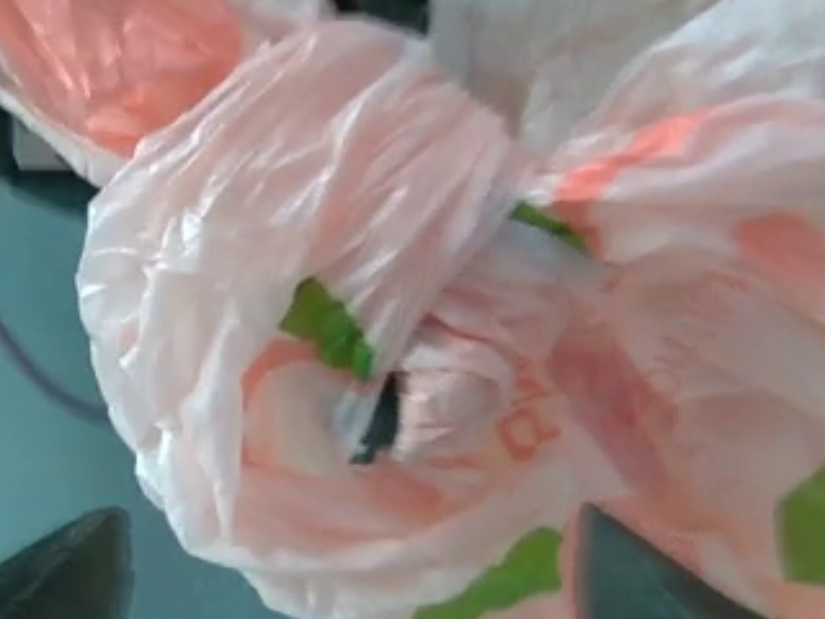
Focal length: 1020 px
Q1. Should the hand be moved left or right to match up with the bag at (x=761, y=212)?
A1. Right, judging by the image.

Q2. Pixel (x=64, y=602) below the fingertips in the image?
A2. Yes.

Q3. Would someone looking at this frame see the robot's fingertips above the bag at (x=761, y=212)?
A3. No.

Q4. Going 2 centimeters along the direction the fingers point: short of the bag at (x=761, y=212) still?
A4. yes

